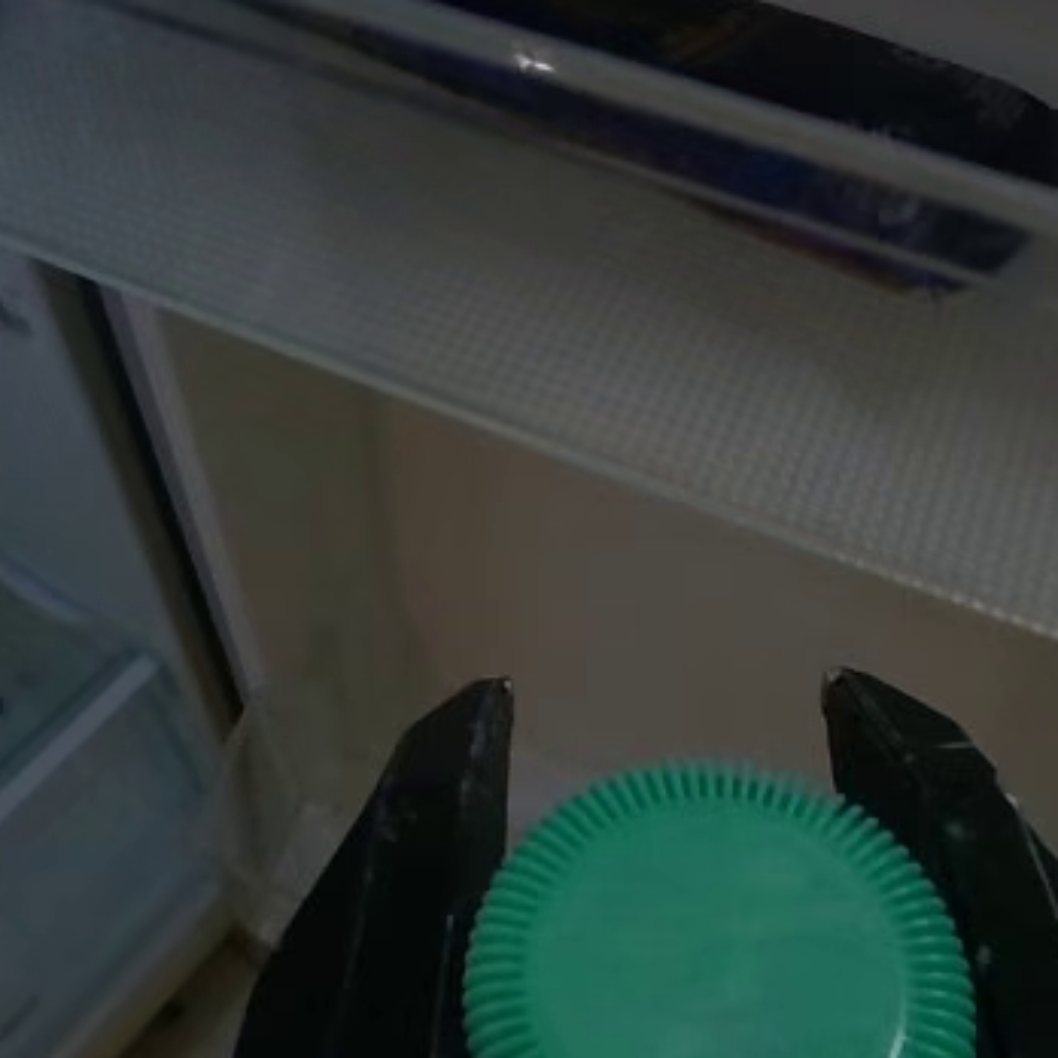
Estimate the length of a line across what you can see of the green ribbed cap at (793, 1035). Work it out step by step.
Physical size ≈ 2.8 cm
Endpoints: (469, 1035), (971, 1035)
Apparent size = 971 - 469 = 502 px
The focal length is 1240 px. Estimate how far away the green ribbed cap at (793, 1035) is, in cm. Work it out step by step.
Distance = focal length · physical size / apparent size = 1240 · 2.8 / 502 = 6.9 cm
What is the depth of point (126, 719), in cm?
58.8
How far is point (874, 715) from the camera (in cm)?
9.5
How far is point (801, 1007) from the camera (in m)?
0.068
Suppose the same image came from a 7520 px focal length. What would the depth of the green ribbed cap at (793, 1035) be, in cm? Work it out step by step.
Distance = focal length · physical size / apparent size = 7520 · 2.8 / 502 = 41.9 cm
